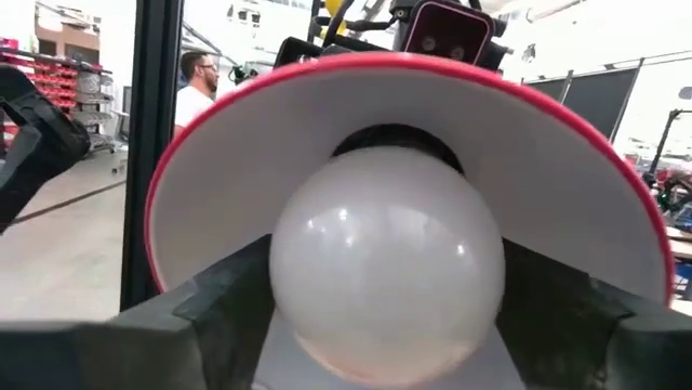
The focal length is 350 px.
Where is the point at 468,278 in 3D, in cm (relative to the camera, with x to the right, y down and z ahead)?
(2.5, 1.7, 7.0)

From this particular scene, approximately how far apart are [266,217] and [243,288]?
3.7 cm

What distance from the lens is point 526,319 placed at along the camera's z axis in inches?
3.27

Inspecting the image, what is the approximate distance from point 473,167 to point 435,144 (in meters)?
0.013

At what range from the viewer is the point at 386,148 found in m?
0.085

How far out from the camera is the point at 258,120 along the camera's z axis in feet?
0.260

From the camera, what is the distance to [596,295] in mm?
70

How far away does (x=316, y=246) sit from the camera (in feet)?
0.234

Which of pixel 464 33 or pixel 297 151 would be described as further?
pixel 464 33

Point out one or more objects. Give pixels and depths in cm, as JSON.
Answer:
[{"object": "white lightbulb", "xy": [386, 263], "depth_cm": 6.8}]

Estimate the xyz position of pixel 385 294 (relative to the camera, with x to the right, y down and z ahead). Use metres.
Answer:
(0.008, 0.019, 0.068)

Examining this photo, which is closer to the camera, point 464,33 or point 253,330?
point 253,330

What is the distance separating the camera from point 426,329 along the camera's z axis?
0.226ft

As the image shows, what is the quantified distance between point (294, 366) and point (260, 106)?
0.303ft

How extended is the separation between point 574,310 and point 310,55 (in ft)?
0.559

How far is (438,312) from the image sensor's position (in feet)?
0.225

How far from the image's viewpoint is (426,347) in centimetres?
7.0

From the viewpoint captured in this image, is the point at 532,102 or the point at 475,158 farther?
the point at 475,158
